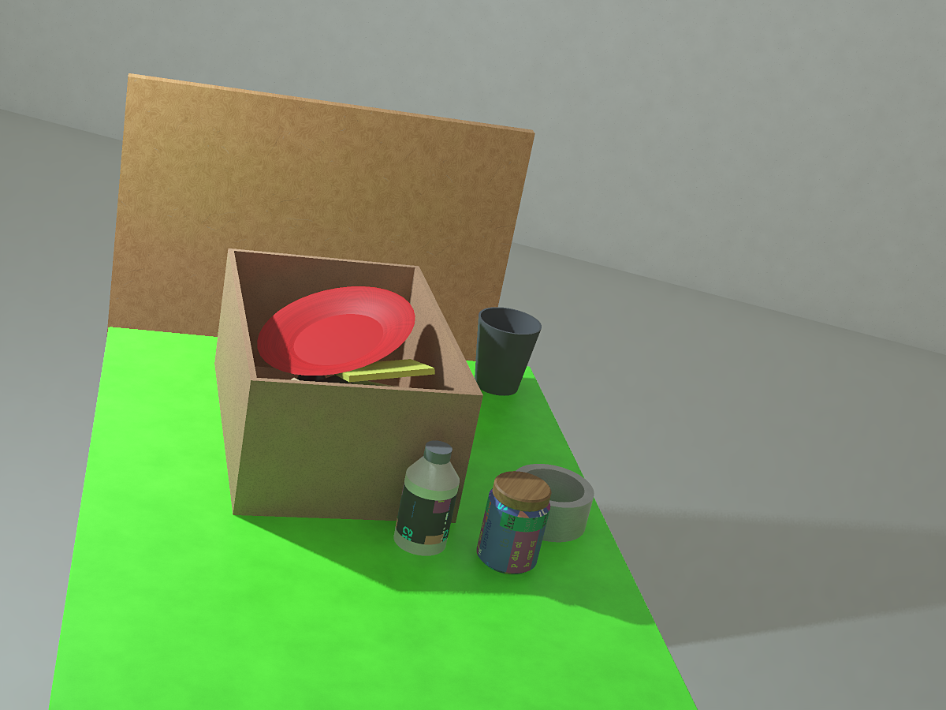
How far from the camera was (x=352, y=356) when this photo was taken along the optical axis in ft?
5.270

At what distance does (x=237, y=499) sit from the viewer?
145.7cm

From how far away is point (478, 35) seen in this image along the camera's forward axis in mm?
4834

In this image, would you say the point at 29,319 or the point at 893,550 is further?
the point at 29,319

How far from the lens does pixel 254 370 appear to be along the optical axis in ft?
4.652

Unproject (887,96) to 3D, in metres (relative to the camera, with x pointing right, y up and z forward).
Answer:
(1.452, 0.905, 4.584)

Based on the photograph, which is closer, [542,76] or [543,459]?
[543,459]

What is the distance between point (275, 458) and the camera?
144.5cm

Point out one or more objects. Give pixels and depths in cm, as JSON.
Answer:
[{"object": "cup", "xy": [504, 349], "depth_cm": 183.1}, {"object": "bottle", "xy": [427, 502], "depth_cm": 143.4}]

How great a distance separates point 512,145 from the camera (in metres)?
2.119

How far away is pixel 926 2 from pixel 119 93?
307.1cm

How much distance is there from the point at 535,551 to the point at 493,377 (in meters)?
0.444

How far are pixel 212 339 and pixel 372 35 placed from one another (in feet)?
10.772

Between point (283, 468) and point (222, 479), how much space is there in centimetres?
11.3

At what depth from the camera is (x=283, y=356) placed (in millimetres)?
1615

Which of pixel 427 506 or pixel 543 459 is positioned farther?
pixel 543 459

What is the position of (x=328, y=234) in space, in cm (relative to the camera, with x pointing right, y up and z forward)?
(-23.6, 19.6, 213.0)

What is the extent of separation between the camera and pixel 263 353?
5.291ft
